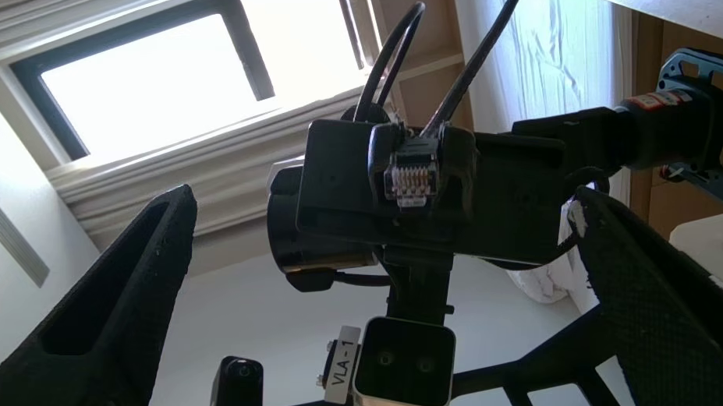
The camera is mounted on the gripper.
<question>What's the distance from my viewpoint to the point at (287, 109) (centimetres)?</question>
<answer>roughly 251.6 centimetres</answer>
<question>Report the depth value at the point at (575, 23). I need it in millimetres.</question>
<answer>roughly 1393 millimetres</answer>
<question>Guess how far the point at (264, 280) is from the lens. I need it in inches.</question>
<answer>roughly 109.3 inches</answer>
